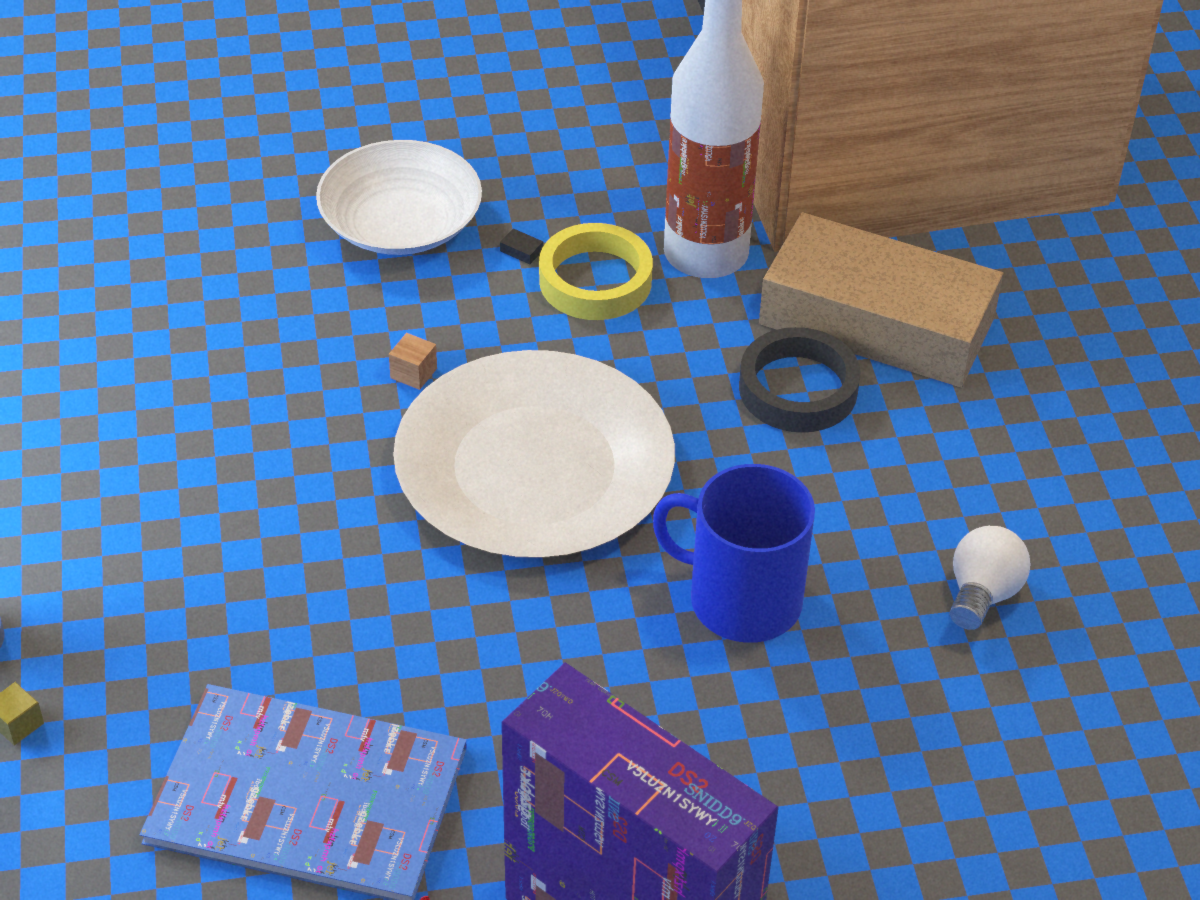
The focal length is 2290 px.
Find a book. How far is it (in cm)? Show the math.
Pixel: (306, 793)
Edge pixels: (172, 762), (440, 822)
Size in pixels = √((440 - 172)² + (822 - 762)²) = 275 px
True size ≈ 19.9 cm
Distance = focal length × true size / size in pixels = 2290 × 19.9 / 275 = 165.7 cm
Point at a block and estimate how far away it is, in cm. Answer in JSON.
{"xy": [521, 246], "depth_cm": 201.7}
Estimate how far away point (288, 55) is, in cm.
221.2
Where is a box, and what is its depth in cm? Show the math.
Pixel: (882, 297)
Edge pixels: (772, 263), (987, 331)
Size in pixels = √((987 - 772)² + (331 - 263)²) = 225 px
True size ≈ 19.0 cm
Distance = focal length × true size / size in pixels = 2290 × 19.0 / 225 = 193.4 cm
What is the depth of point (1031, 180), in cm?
203.9
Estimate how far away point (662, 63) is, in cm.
221.4
